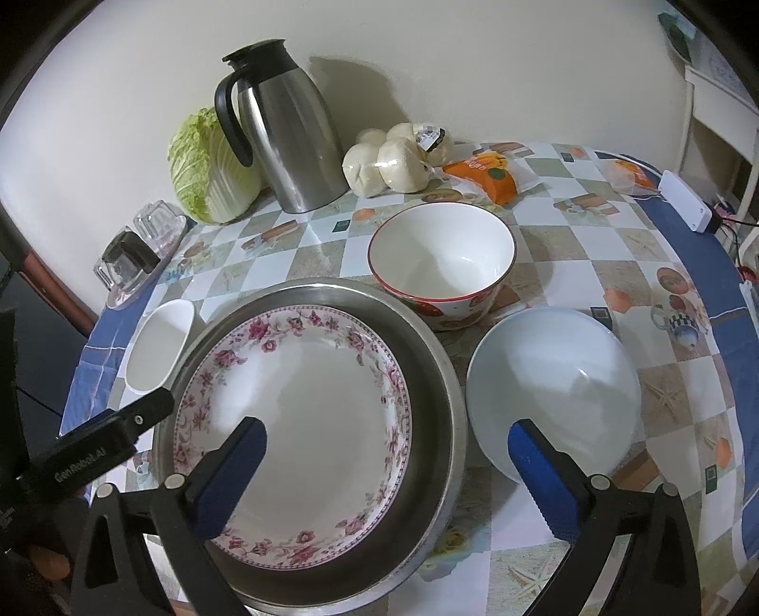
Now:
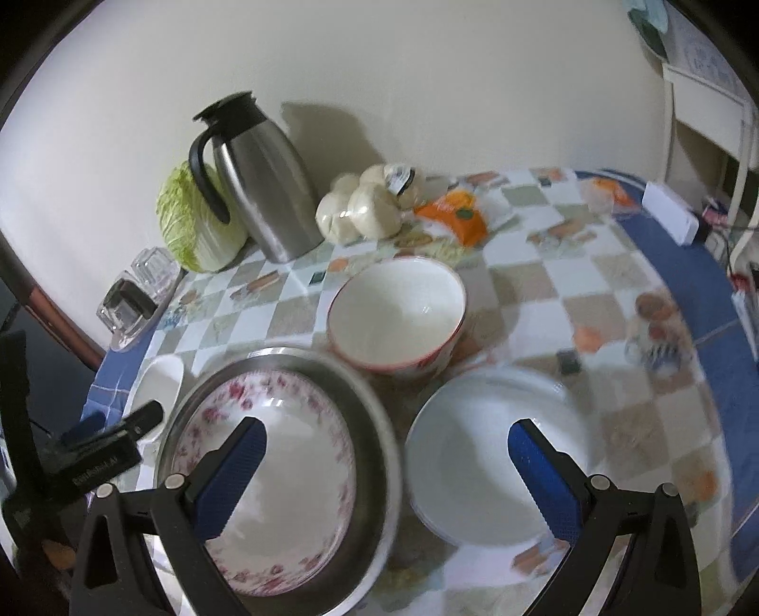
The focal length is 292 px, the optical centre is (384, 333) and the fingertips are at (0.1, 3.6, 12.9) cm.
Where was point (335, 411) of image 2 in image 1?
[382, 345]
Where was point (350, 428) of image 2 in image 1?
[401, 363]
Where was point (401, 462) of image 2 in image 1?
[461, 398]
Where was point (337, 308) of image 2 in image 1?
[377, 243]
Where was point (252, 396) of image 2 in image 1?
[276, 337]
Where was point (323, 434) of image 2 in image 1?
[364, 373]
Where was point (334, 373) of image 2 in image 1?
[382, 303]
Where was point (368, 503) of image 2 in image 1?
[423, 449]
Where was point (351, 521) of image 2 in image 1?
[407, 469]
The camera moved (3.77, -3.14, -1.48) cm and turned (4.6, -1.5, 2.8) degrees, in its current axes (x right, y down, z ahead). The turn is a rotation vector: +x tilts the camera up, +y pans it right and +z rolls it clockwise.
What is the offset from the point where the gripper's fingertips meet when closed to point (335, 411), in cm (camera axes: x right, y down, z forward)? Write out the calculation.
Match in image 1: (382, 345)
Lens distortion: small
Corrected for the turn = (382, 345) rotated by (-4.6, 1.5, -2.8) degrees = (391, 369)
Parallax in x = 391 − 335 = 56 px
Pixels from centre = 391 − 384 = 7 px
Depth = (focal length × move right − pixels from centre × move ahead) / parallax = (292 × 3.77 − 7 × (-1.48)) / 56 = (1100.84 − (-10.36)) / 56 = 1111.2 / 56 = 19.8 cm
Right of the camera ≈ -3.5 cm
Down from the camera ≈ 5.5 cm
Offset = (right, down, depth) − fingertips = (-3.5, 5.5, 19.8) − (0.1, 3.6, 12.9) = (-3.6, 1.9, 6.9) cm
Is that point where the fingertips would close? no
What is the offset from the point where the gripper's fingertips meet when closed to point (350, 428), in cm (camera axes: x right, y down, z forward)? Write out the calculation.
Match in image 1: (401, 363)
Lens distortion: small
Corrected for the turn = (401, 363) rotated by (-4.6, 1.5, -2.8) degrees = (411, 386)
Parallax in x = 411 − 350 = 61 px
Pixels from centre = 411 − 384 = 27 px
Depth = (focal length × move right − pixels from centre × move ahead) / parallax = (292 × 3.77 − 27 × (-1.48)) / 61 = (1100.84 − (-39.96)) / 61 = 1140.8 / 61 = 18.7 cm
Right of the camera ≈ -2.3 cm
Down from the camera ≈ 6.3 cm
Offset = (right, down, depth) − fingertips = (-2.3, 6.3, 18.7) − (0.1, 3.6, 12.9) = (-2.4, 2.7, 5.8) cm
Is that point where the fingertips would close? no
